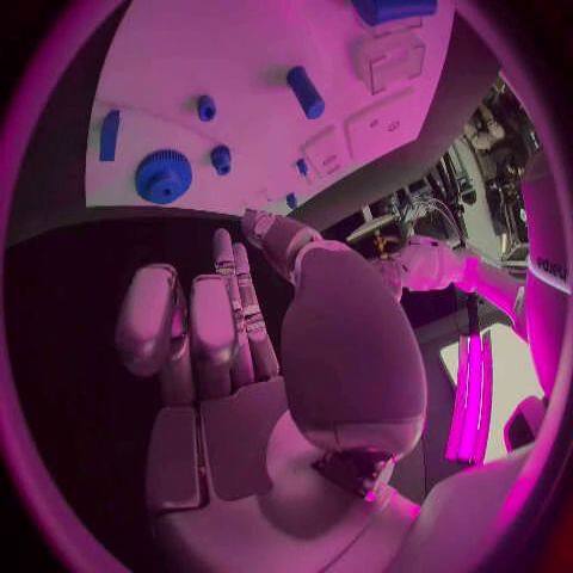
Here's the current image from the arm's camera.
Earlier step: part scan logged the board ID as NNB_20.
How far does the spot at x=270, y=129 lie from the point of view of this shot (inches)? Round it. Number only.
6

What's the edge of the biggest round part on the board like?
It has fine, evenly spaced teeth all around its rim.

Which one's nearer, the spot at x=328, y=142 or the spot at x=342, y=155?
spot at x=328, y=142

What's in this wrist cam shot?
A robot hand reaches toward a white board holding blue gears, blue pegs and clear plastic pieces, with machinery in the background and a strong magenta tint over the view.

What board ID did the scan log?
The scan logged the board ID as NNB_20.

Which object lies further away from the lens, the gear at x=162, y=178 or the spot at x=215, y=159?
spot at x=215, y=159

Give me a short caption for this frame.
Robot hand near a white parts board

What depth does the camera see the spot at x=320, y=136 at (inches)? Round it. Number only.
7

